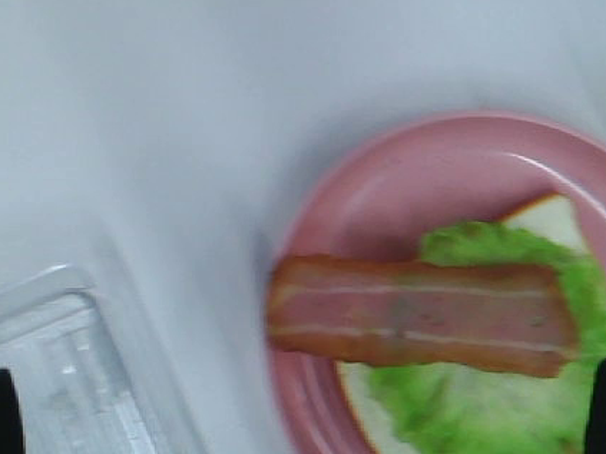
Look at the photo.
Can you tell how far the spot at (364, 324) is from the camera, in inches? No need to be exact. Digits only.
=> 12
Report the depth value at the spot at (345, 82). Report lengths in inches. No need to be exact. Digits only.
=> 13
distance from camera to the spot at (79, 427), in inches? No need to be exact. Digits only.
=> 13
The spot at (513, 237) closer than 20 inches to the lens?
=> yes
